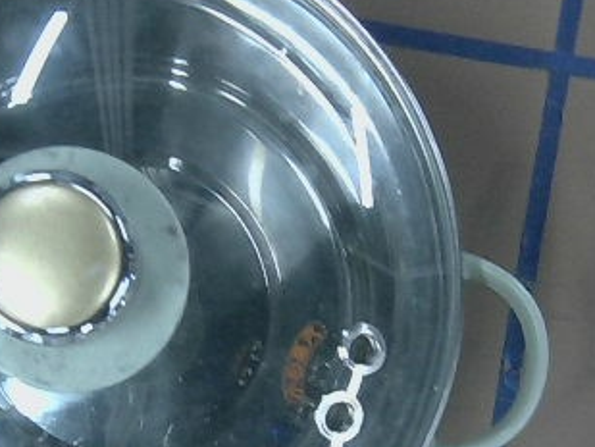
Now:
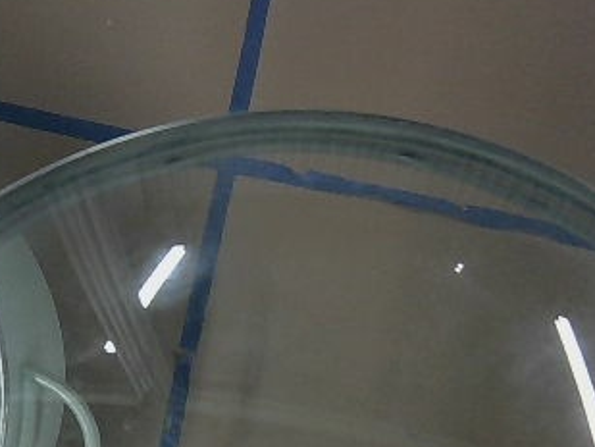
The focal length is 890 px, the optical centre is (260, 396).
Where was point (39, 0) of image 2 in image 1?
out of view
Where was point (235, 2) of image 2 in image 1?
out of view
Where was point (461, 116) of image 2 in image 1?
out of view
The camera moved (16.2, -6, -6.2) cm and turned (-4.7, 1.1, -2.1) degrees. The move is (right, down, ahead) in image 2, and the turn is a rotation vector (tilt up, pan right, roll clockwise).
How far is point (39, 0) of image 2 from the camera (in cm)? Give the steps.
Same point in image 1: out of view, so can't triangulate
Depth ≈ 46.0 cm
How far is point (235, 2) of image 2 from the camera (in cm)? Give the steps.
Same point in image 1: out of view, so can't triangulate
Depth ≈ 46.4 cm
